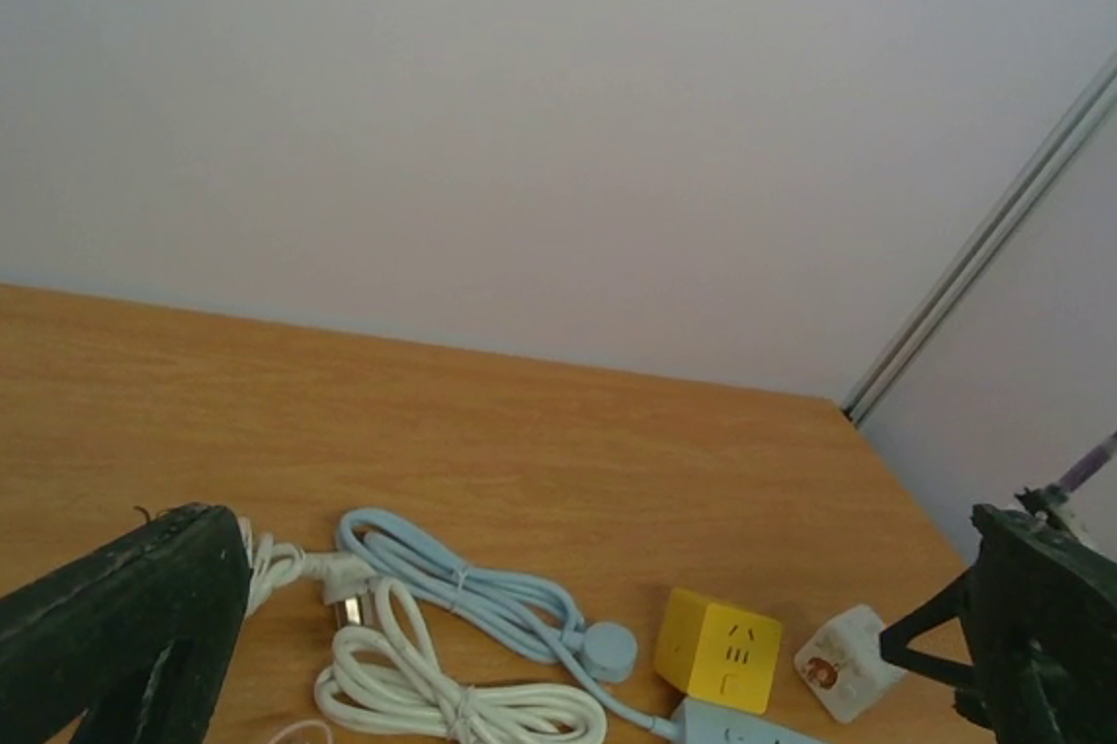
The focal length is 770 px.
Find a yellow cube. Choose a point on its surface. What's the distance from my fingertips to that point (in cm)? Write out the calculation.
Where the fingertips would meet: pixel (600, 552), depth: about 9.5 cm
Yellow cube: pixel (715, 649), depth: about 49.1 cm
Ahead = object depth - fingertip depth = 49.1 - 9.5 = 39.6 cm
Right of the fingertips: about 7.7 cm
Down from the fingertips: about 20.4 cm
Total distance = sqrt(ahead^2 + right^2 + down^2) = sqrt(39.6^2 + 7.7^2 + 20.4^2) = 45.2 cm
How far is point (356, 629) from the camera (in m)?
0.414
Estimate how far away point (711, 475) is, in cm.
76.1
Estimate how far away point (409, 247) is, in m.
0.669
